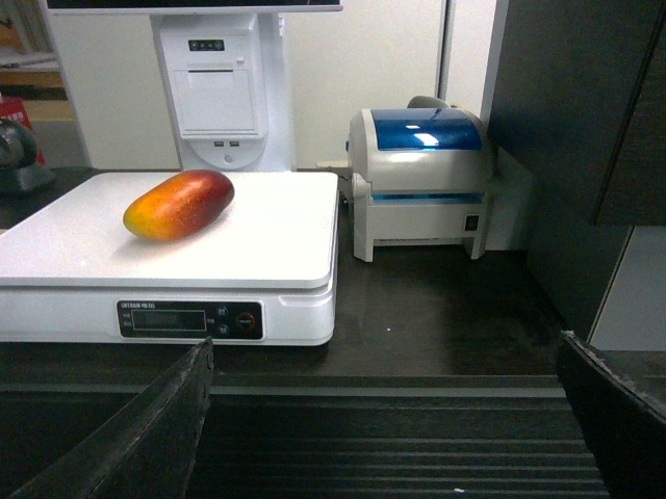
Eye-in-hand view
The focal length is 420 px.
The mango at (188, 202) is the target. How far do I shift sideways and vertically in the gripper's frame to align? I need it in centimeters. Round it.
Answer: left by 16 / down by 9
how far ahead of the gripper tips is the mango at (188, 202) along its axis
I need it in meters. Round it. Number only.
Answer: 0.30
